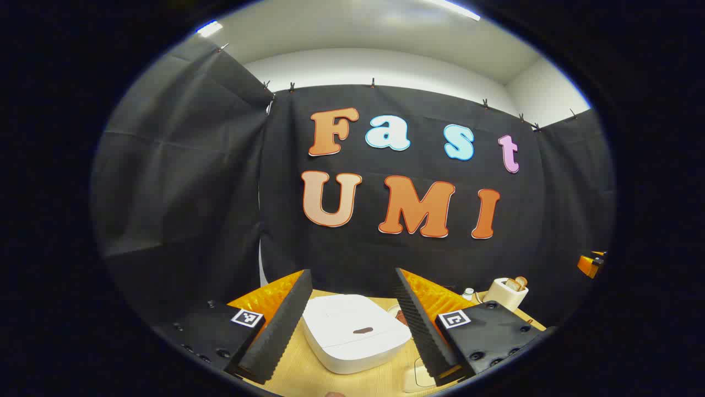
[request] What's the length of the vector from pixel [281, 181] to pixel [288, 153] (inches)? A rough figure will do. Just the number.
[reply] 7
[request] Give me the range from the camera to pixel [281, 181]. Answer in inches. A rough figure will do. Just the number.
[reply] 36
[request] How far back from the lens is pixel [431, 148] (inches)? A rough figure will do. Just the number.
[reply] 32
